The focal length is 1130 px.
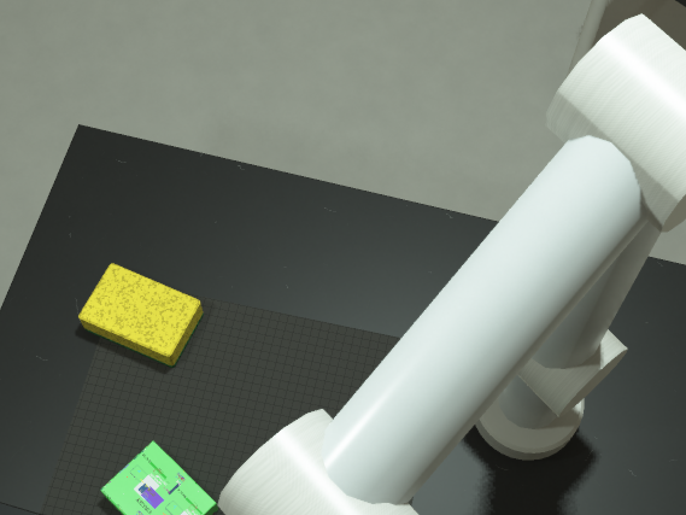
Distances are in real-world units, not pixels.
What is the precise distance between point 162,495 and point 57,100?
127.3cm

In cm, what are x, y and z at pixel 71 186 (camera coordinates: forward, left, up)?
(132.2, 31.0, 8.2)

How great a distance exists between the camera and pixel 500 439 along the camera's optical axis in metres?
1.163

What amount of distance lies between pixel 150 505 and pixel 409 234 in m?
0.415

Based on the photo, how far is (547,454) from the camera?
117.4cm

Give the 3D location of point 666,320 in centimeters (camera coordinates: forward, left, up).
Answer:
(125.9, -36.5, -7.1)

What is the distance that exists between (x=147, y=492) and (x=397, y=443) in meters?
0.541

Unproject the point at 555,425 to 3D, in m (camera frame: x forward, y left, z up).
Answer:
(1.169, -0.221, -0.175)

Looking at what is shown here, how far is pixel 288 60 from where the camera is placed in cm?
228.1

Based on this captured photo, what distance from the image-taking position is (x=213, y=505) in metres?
1.138

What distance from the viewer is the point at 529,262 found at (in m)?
0.650

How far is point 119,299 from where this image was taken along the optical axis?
1.220 meters

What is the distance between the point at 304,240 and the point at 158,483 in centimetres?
31.9

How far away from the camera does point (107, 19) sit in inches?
91.16

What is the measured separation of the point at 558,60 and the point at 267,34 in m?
0.597

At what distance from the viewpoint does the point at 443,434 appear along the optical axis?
2.193ft

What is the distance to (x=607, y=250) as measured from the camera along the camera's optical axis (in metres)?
0.653
